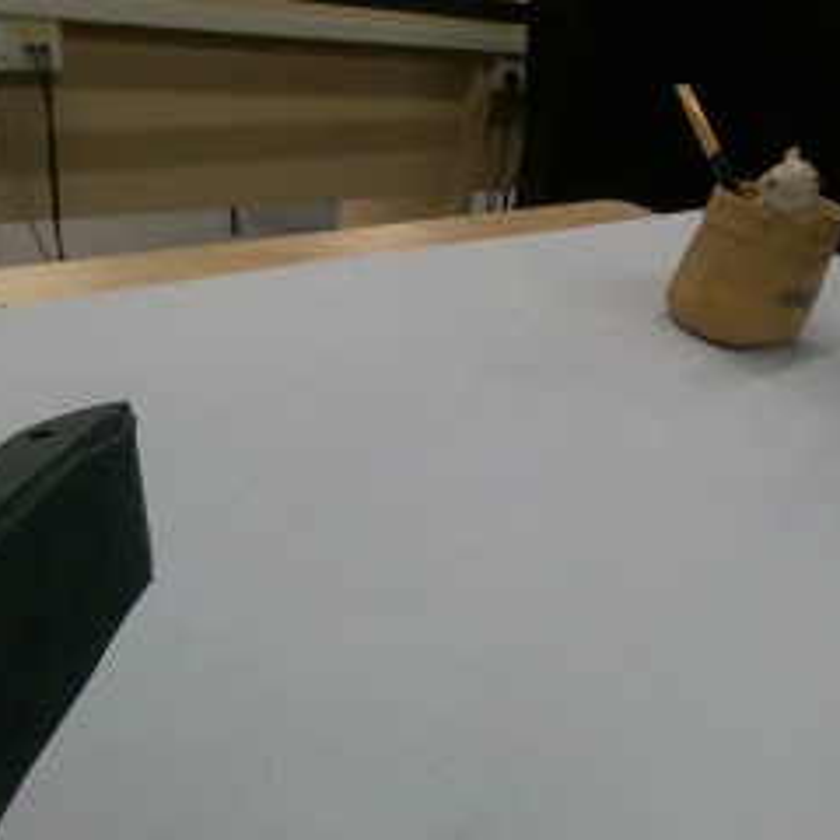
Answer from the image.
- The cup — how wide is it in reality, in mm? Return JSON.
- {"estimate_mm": 74}
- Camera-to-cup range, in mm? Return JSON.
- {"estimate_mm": 402}
